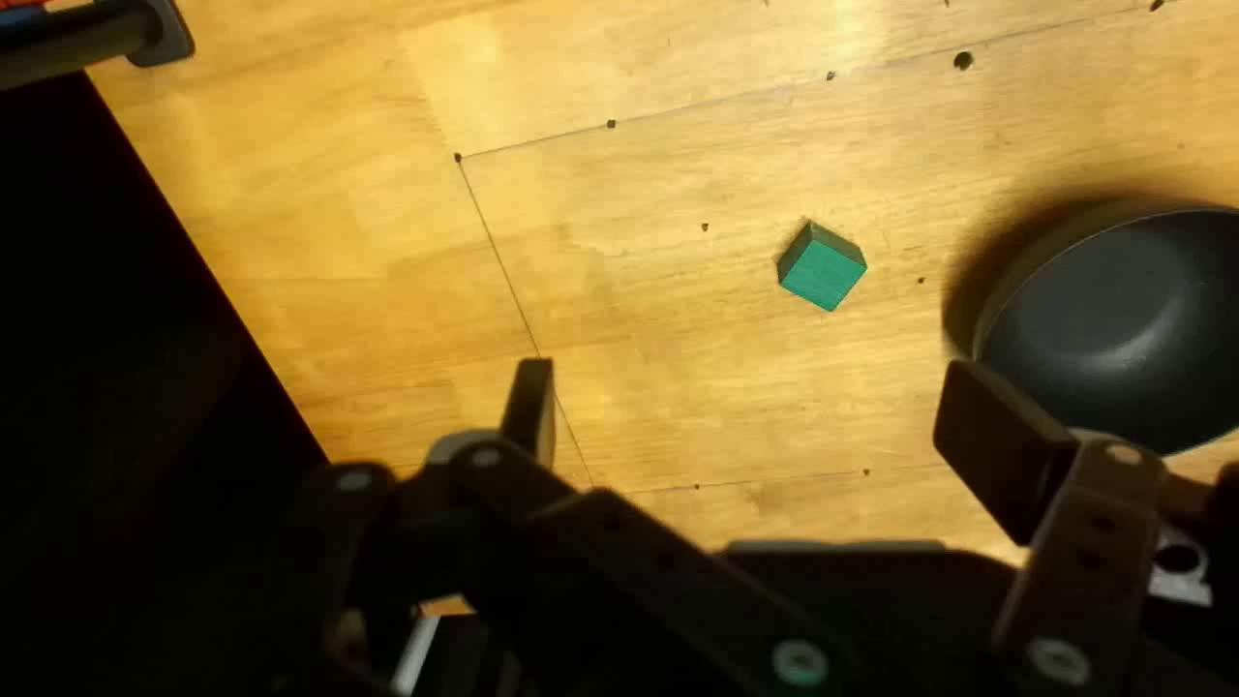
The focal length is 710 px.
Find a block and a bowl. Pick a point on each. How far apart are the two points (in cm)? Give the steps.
Block: at (822, 272), depth ≈ 46.7 cm
Bowl: at (1113, 299), depth ≈ 48.1 cm
Difference across the image ≈ 20.2 cm
Depth difference = 48.1 - 46.7 = 1.4 cm
Straight-line distance = √(difference across the image² + depth difference²) = √(20.2² + 1.4²) = 20.2 cm
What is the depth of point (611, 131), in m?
0.463
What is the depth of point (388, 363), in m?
0.587
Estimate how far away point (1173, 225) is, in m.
0.438
